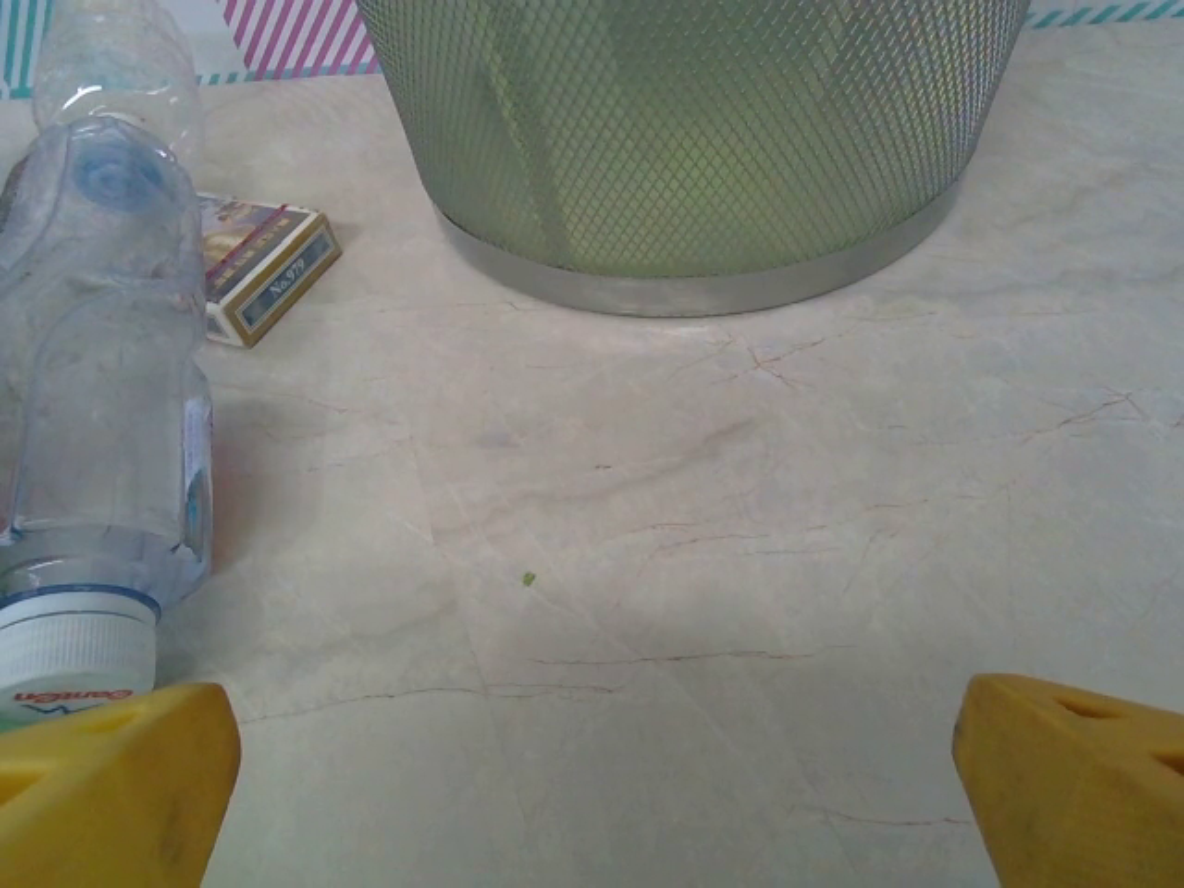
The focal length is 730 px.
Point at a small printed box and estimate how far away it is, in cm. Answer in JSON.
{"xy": [269, 269], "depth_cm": 25.8}
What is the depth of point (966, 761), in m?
0.092
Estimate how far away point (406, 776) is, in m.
0.158
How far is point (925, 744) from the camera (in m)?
0.149
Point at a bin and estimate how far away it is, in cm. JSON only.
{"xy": [703, 130], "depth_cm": 18.4}
